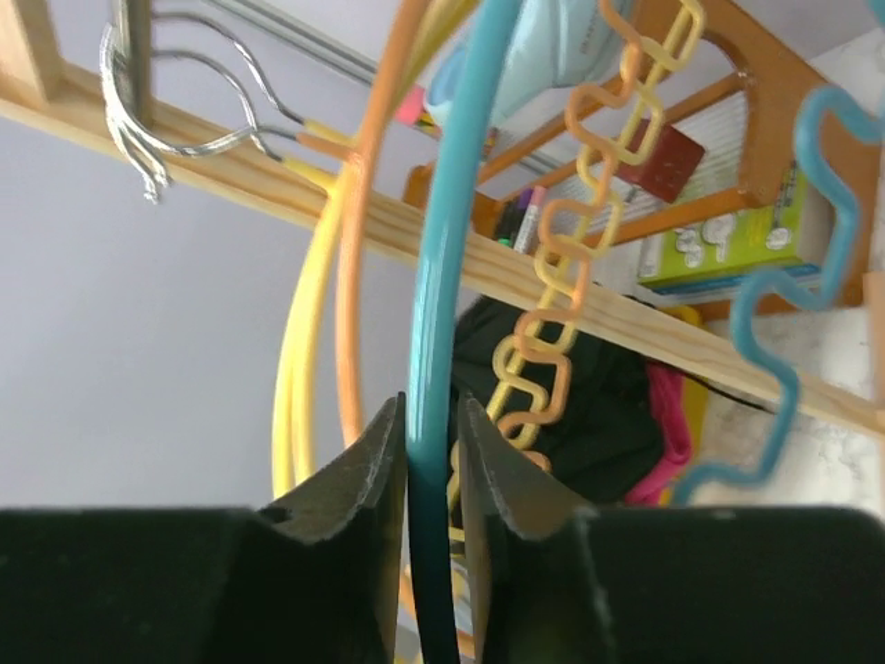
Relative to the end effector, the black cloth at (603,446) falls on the right.
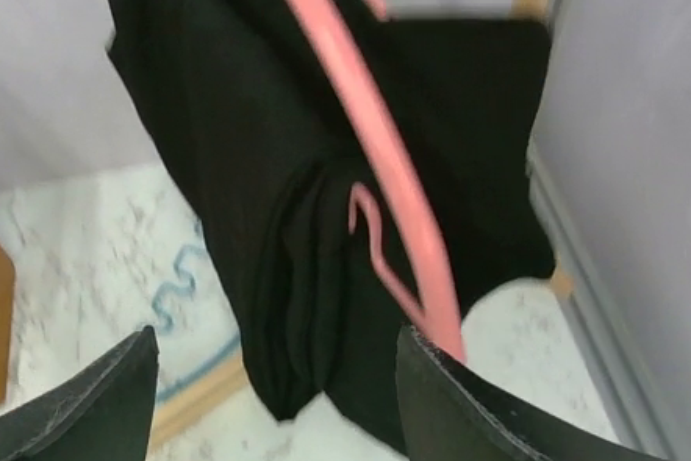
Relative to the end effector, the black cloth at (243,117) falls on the left.
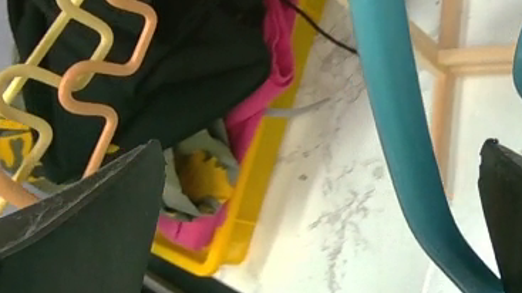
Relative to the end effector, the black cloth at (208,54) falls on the left.
